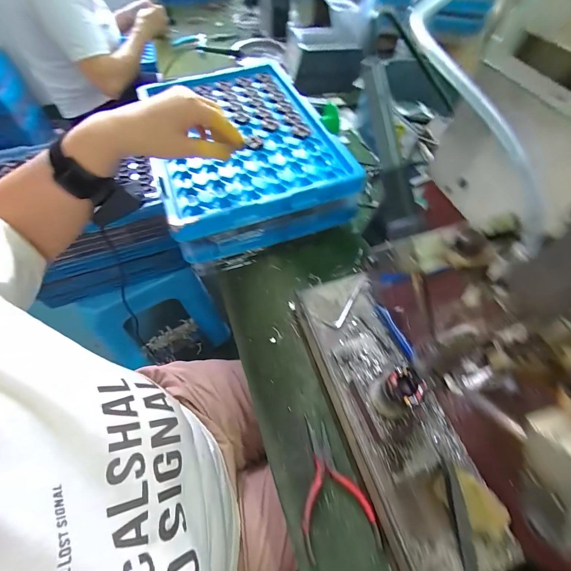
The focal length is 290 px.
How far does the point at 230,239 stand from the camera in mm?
395

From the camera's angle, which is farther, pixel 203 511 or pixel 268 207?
pixel 268 207

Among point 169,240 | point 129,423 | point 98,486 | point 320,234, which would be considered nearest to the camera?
point 98,486

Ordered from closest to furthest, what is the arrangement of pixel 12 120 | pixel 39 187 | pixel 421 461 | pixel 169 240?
pixel 421 461, pixel 39 187, pixel 169 240, pixel 12 120

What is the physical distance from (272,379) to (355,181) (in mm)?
282

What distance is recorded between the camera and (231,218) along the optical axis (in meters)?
0.373

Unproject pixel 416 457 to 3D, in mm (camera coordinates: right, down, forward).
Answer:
(118, 156, 273)

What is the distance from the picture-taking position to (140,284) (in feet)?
2.509

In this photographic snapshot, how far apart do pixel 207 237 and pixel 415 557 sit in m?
0.378

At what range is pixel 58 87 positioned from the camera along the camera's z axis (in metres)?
0.836

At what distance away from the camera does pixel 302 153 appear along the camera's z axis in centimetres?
44.9

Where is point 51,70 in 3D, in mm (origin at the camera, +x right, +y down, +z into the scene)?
(-669, -615, 808)

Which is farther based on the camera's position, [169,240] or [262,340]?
[169,240]

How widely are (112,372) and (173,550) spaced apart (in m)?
0.148

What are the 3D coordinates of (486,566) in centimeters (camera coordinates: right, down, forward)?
(16.1, 22.5, 24.5)

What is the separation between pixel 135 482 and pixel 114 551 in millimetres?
39

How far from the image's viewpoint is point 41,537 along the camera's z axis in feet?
0.535

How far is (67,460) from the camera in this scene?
0.640ft

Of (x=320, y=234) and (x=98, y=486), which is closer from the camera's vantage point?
(x=98, y=486)

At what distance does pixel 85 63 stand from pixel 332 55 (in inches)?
25.30

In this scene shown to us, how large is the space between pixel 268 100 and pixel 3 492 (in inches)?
22.83

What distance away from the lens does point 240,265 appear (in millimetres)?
456

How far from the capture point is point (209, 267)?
432 millimetres
